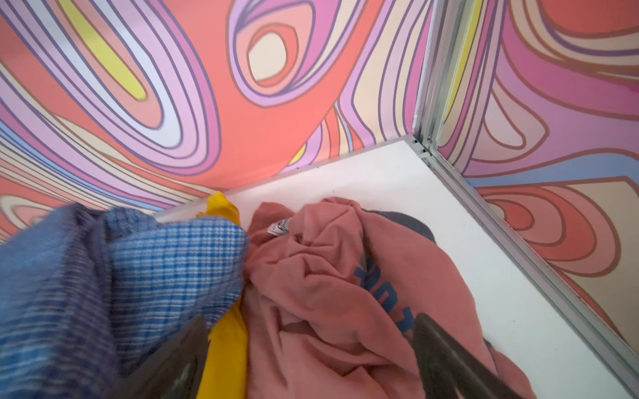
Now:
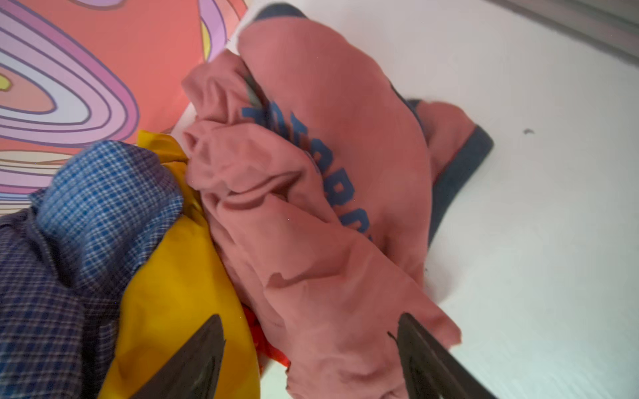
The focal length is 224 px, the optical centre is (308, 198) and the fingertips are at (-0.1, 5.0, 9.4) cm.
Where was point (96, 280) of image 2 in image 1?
[146, 344]
